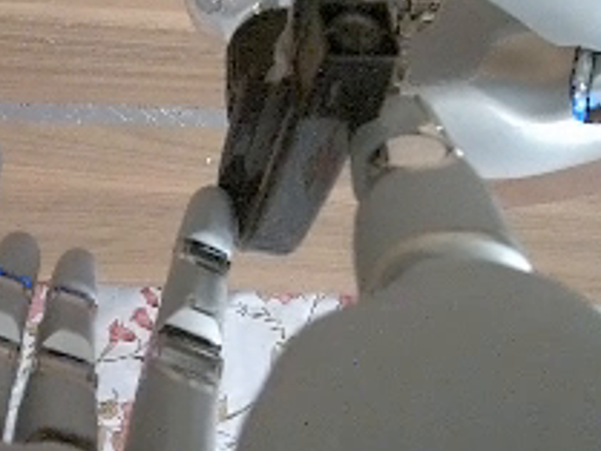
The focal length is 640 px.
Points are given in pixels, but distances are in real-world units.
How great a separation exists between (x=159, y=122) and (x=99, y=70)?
0.062m

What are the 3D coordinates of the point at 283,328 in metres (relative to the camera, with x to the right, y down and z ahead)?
(-0.021, 0.103, 0.695)

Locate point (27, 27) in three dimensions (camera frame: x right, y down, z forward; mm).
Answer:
(-161, -110, 364)

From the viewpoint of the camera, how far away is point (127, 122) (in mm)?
444

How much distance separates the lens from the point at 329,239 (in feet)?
2.016

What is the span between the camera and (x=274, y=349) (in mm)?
684

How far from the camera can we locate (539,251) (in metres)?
0.678

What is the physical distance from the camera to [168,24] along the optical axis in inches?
15.03

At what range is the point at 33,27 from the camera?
1.196 ft

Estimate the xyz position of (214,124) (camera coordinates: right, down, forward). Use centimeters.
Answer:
(-6.3, -6.5, 46.0)

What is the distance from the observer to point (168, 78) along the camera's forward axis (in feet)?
1.365

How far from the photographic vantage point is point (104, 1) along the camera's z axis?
1.181 feet

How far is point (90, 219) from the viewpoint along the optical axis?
53.8cm
